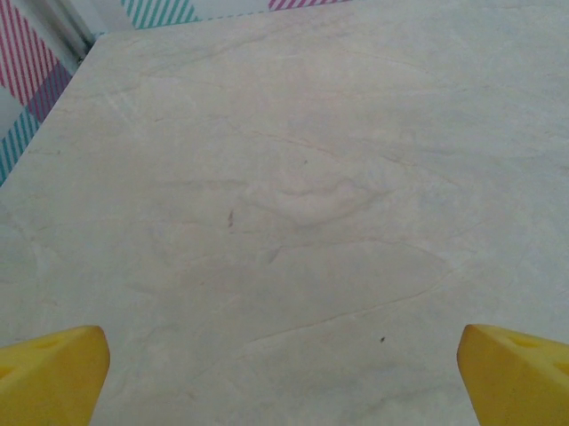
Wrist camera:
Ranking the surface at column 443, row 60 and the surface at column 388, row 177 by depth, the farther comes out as the surface at column 443, row 60.
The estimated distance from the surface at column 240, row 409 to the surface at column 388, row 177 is 0.162 meters.
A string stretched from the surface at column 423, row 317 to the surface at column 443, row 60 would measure 0.211 meters.
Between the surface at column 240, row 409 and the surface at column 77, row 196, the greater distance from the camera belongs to the surface at column 77, row 196.
